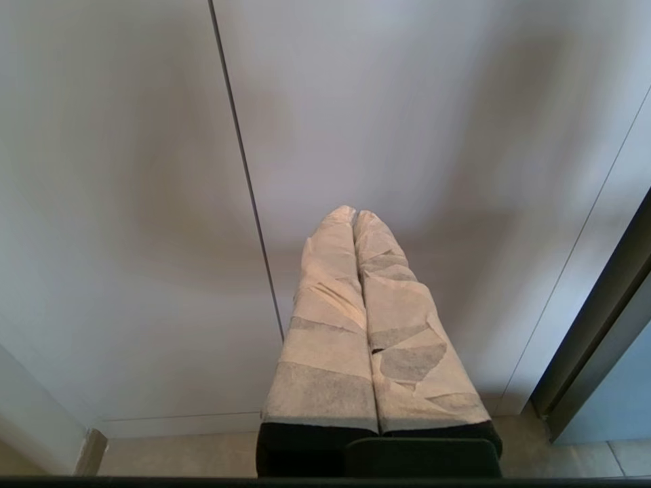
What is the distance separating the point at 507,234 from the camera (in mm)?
628

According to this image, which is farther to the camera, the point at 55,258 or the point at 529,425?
the point at 529,425

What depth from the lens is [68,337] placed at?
0.703 m

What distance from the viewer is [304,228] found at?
1.914 feet

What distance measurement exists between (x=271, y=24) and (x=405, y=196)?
0.856 ft

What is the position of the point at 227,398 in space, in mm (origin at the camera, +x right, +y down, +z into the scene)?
(-204, 321, 903)

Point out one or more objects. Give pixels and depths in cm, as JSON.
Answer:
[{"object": "plain cabinet doors", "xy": [83, 169], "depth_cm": 48.8}]

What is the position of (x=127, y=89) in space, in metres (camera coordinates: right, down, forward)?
(-0.196, -0.154, 0.432)

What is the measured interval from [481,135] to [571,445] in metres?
0.856

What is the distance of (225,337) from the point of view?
74.5cm

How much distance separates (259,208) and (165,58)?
20.4cm

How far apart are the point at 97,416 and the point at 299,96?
0.821m

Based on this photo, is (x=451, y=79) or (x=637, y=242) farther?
(x=637, y=242)

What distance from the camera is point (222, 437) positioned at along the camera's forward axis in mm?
1025

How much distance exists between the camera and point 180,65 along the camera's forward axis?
42.1 cm

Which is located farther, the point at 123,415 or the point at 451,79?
the point at 123,415

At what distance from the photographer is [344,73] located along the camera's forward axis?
44.3 cm

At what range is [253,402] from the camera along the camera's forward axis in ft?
3.039
